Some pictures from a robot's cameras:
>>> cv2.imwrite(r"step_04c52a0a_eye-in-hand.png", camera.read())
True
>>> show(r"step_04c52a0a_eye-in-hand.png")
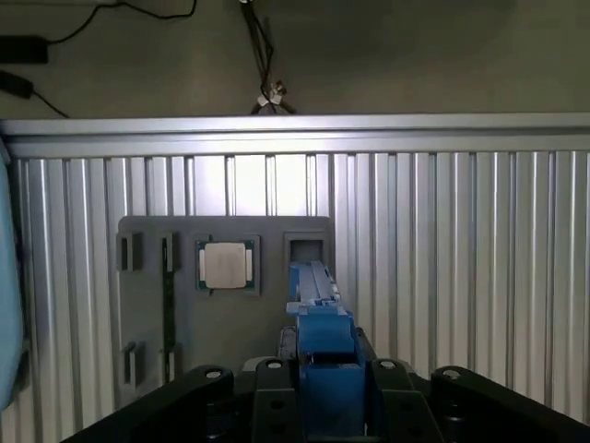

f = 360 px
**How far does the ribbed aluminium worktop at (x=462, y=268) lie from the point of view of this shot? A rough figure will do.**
about 36 centimetres

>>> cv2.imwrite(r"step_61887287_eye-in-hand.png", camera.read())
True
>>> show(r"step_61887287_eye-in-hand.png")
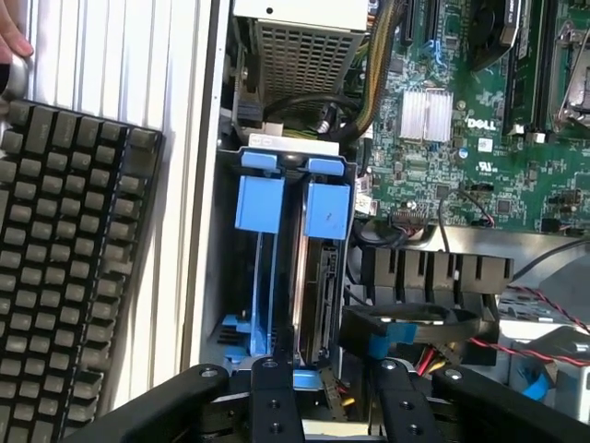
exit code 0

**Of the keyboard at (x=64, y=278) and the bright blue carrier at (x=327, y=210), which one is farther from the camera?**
the keyboard

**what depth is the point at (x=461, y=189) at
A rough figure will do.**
about 32 centimetres

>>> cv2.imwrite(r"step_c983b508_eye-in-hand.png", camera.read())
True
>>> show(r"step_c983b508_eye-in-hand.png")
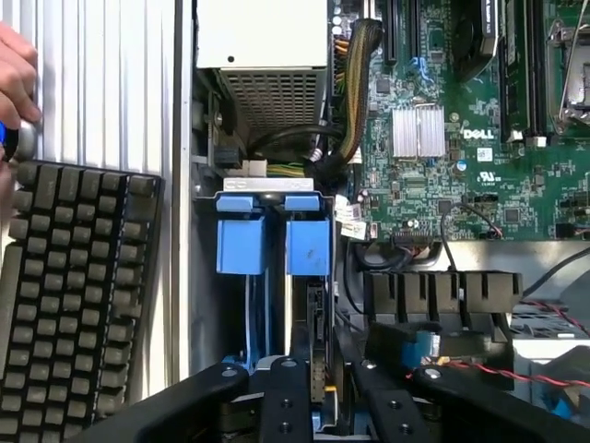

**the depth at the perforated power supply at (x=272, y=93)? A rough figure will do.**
about 20 centimetres

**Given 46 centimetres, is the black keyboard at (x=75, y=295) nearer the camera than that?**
yes

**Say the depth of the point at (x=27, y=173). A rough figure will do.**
about 31 centimetres

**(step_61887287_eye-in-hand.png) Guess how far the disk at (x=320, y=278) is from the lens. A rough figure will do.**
about 19 centimetres

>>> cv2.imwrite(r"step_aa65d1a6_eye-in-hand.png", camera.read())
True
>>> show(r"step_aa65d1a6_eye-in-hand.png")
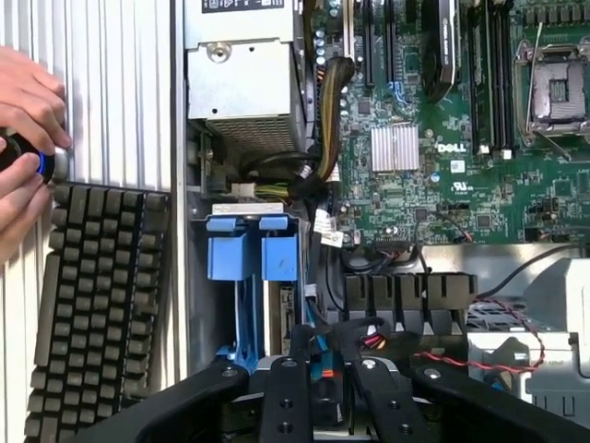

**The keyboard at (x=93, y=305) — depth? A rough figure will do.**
about 37 centimetres

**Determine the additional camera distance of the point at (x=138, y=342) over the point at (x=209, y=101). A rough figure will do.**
about 14 centimetres

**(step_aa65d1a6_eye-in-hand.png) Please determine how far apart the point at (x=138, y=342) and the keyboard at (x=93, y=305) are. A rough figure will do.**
about 6 centimetres

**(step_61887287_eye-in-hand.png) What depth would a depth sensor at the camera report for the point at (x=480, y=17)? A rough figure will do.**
about 29 centimetres

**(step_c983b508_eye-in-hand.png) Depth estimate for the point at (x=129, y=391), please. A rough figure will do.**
about 32 centimetres

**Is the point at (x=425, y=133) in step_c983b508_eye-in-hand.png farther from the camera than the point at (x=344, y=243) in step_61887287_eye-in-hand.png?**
yes

